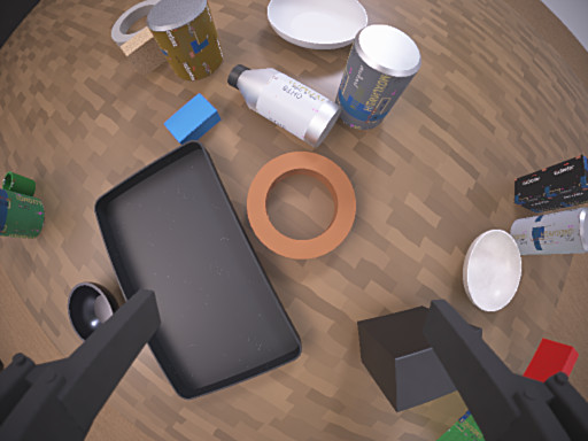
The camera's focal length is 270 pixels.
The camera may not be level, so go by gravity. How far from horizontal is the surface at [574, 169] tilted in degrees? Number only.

90

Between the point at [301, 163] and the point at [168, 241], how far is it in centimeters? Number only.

18

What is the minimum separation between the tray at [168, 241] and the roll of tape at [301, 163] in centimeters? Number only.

1

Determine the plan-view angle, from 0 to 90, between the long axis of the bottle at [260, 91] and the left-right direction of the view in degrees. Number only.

34

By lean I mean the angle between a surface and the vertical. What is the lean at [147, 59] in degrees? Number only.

0

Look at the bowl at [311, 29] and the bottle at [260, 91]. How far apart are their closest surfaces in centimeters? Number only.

6

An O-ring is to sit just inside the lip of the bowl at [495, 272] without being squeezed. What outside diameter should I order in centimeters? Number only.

10

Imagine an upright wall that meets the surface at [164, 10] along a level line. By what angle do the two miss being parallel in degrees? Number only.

90

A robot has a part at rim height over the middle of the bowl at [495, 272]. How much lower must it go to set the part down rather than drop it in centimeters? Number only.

3

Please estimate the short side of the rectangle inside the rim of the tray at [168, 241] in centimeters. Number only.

16

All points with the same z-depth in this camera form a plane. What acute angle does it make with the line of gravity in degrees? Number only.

84

